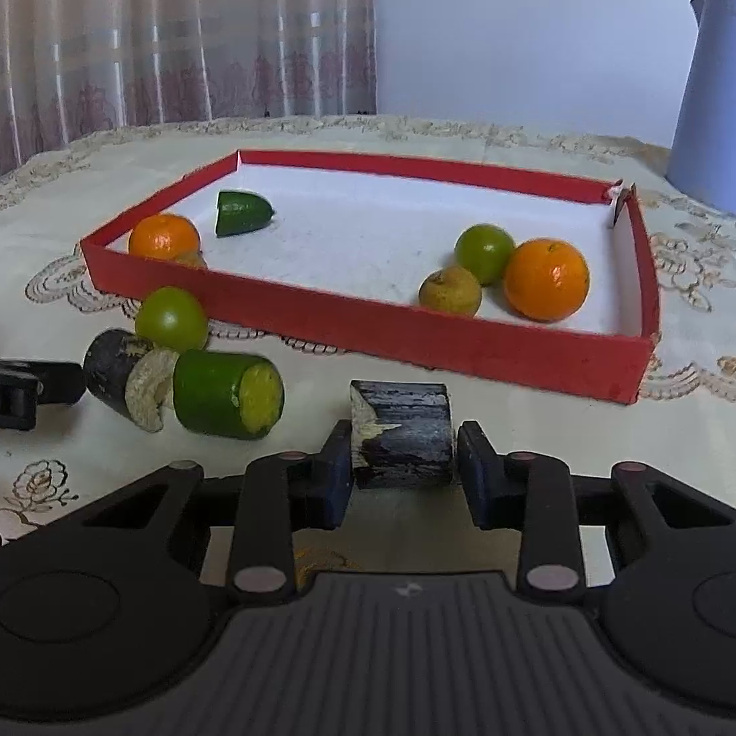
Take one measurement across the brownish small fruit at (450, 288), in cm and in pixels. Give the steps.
Actual size ≈ 2.8 cm
Endpoints: (423, 283), (481, 294)
Size in the image = sqrt((481 - 423)^2 + (294 - 283)^2) = 59 px
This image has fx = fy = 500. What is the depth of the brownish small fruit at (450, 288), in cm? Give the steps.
Depth = focal length * actual size / size in the image = 500 * 2.8 / 59 = 23.7 cm
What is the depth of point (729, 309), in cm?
26.0
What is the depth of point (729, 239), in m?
0.35
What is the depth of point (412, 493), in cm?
16.3
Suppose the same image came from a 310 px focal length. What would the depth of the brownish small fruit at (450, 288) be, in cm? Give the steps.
Depth = focal length * actual size / size in the image = 310 * 2.8 / 59 = 14.7 cm
